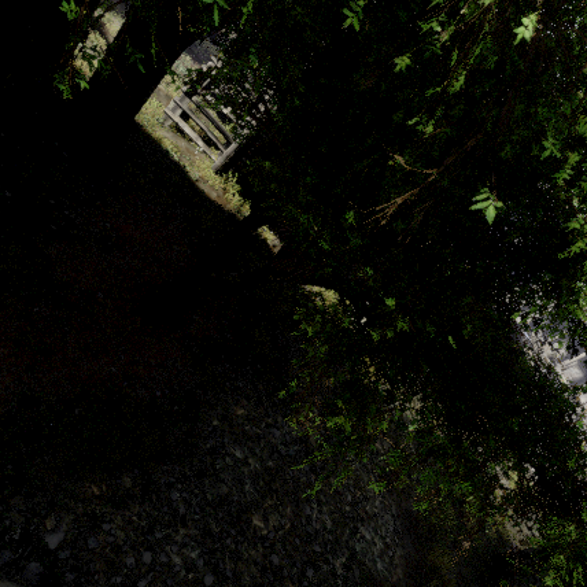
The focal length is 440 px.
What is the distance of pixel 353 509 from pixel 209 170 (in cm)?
1091

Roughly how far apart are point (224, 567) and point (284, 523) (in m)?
1.71

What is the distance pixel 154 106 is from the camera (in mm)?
14755

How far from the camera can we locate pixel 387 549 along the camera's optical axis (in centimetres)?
1002

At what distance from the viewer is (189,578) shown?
6.32 m

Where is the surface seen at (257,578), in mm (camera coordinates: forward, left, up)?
(7104, 612, -4767)

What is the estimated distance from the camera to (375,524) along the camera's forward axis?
10.2 m

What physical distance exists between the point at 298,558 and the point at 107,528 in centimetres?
376

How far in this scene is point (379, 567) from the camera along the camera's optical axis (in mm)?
9442

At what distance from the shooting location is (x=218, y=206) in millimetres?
13512

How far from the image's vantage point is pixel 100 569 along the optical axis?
5576 millimetres

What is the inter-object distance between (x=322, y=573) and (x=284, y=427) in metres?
2.99

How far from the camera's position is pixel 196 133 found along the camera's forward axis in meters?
16.3

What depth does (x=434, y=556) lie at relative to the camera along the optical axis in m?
11.1

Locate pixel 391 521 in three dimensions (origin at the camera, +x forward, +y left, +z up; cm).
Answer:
(1079, -247, -578)

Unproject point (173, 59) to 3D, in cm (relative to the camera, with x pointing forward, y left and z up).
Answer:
(996, 265, 513)
